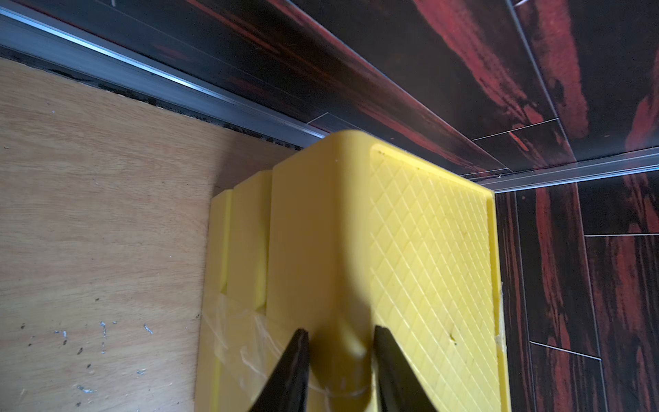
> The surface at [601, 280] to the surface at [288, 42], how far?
~27.0 inches.
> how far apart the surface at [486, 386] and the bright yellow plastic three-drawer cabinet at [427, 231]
~4.7 inches.
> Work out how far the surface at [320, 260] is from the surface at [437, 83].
~9.4 inches.
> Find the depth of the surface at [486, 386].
~6.4 inches.
